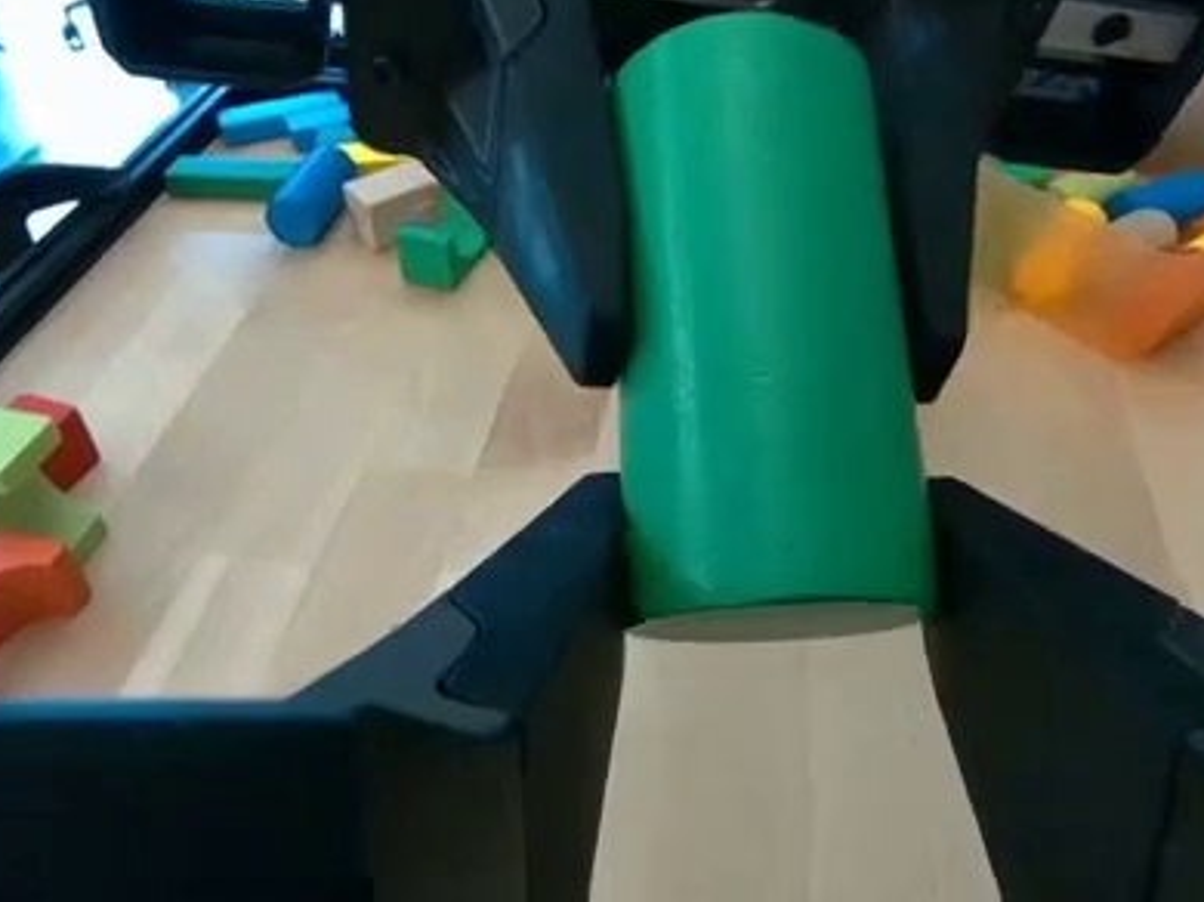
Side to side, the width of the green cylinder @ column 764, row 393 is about 1.0in.
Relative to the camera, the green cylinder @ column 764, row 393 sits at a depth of 3.5in.
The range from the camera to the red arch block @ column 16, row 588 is 13.7in.
